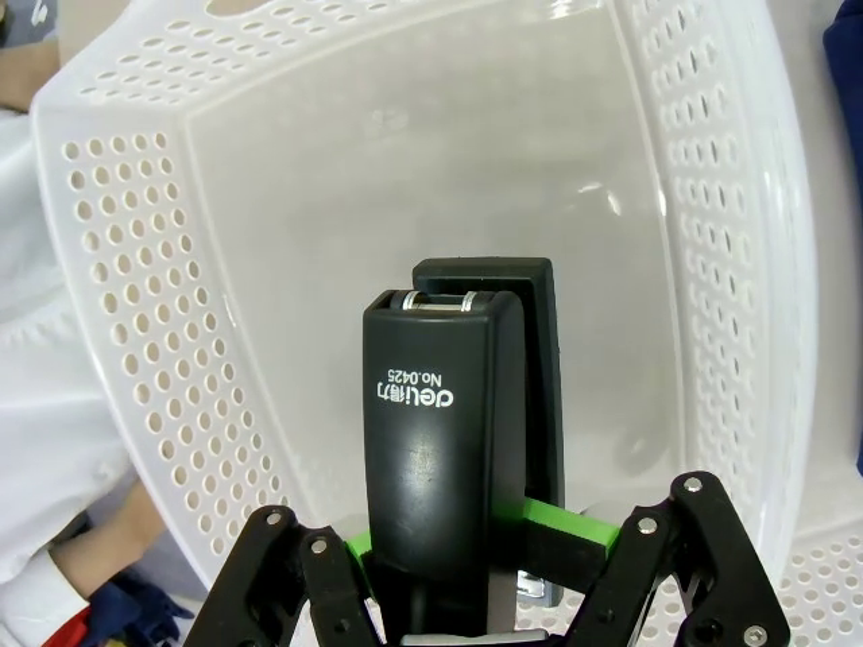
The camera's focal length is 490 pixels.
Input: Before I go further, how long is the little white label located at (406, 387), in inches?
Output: 0.5 in.
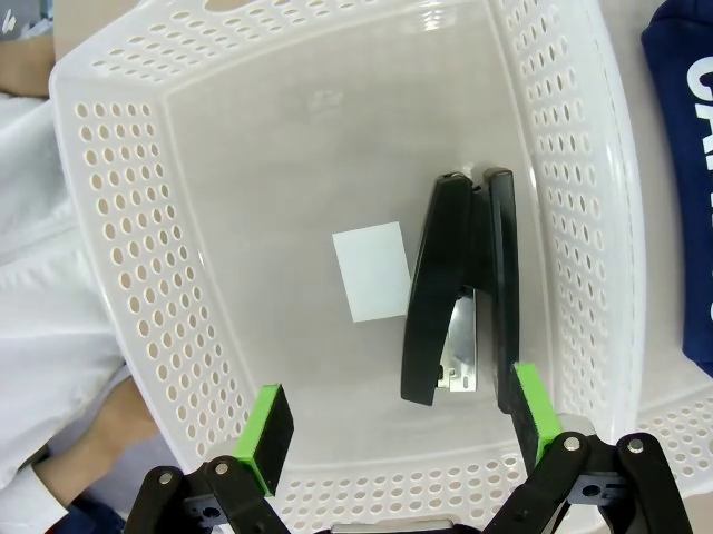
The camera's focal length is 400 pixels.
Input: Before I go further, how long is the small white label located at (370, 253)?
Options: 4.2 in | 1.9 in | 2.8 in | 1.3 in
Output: 1.9 in
